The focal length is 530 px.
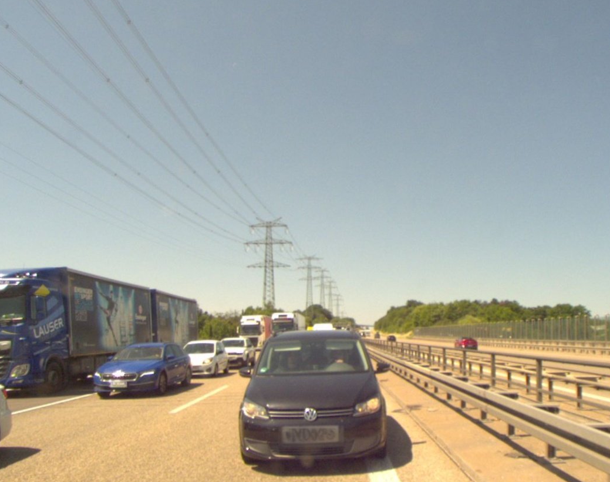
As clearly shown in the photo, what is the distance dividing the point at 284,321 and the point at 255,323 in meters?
6.54

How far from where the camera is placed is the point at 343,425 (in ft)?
18.0

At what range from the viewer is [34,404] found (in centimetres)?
1401

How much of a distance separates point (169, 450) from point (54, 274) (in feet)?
36.4

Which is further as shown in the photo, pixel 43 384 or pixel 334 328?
pixel 334 328

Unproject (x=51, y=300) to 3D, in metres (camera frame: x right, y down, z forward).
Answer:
(-7.66, 1.85, 16.48)

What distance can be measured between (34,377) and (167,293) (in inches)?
480

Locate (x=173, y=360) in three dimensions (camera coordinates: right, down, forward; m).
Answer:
(-3.81, 3.47, 15.30)

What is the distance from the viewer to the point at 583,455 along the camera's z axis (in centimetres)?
376

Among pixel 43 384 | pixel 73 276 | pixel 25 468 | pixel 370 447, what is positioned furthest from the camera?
pixel 73 276

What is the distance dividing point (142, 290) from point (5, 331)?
900cm

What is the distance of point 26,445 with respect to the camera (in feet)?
27.7

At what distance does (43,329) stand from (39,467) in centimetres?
977

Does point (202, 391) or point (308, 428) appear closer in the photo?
point (308, 428)

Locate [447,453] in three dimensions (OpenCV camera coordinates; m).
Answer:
(1.86, 2.75, 6.54)

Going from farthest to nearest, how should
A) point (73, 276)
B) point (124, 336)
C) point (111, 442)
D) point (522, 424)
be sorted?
point (124, 336) → point (73, 276) → point (111, 442) → point (522, 424)

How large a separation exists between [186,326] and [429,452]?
81.9 feet

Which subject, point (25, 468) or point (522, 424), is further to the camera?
point (25, 468)

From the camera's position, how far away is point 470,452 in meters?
6.54

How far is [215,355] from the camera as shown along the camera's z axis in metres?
20.9

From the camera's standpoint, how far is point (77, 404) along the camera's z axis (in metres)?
13.9

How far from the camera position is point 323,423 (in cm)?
554

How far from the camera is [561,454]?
4352 millimetres
